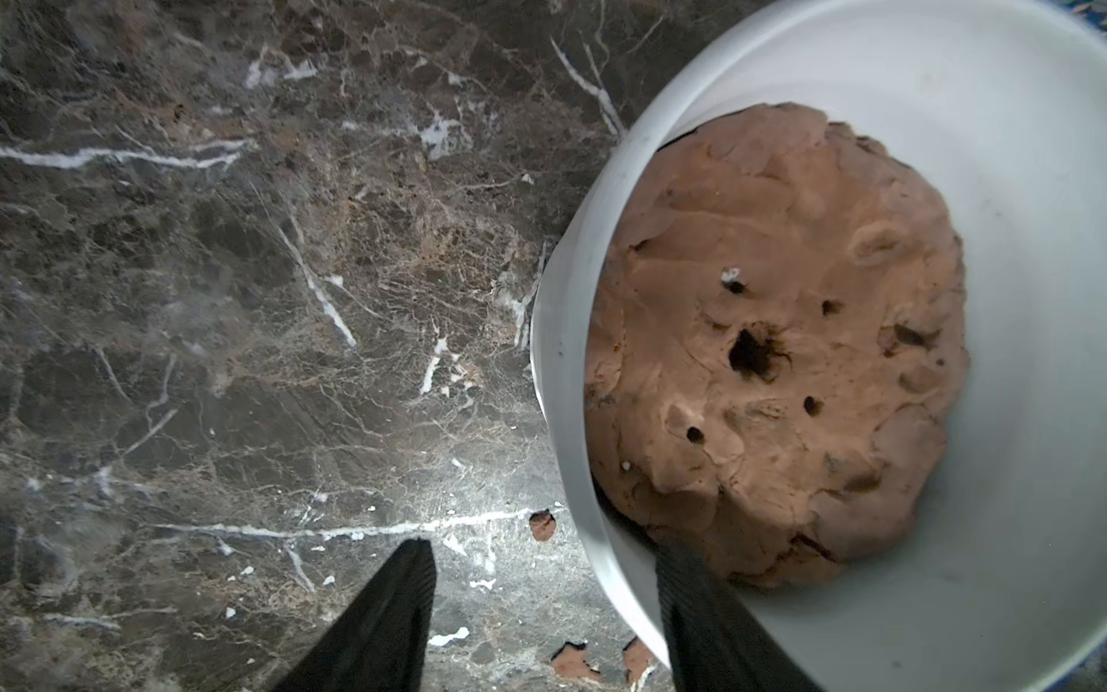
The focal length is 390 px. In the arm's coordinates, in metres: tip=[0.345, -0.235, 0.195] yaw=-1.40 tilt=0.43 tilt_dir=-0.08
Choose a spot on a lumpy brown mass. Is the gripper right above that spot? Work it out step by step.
Lumpy brown mass: pixel (778, 358)
Where the gripper would land: (517, 397)
Offset right in the picture ≈ 0.097 m
Offset up in the picture ≈ 0.038 m
Picture right, in the arm's axes = (cos(yaw), sin(yaw)) = (cos(-1.40), sin(-1.40)) = (0.170, -0.985)
Picture up, in the arm's axes = (-sin(yaw), cos(yaw)) = (0.985, 0.170)
Move = offset right × picture right + offset up × picture up = 0.097 × (0.170, -0.985) + 0.038 × (0.985, 0.170) = (0.054, -0.089) m
Goal = tip + move = (0.345, -0.235) + (0.054, -0.089) = (0.399, -0.324) m
Distance to move = √(0.054² + (-0.089)²) = 0.104 m
Lined up (within 0.02 m)? 0.104 ≥ 0.02, so no
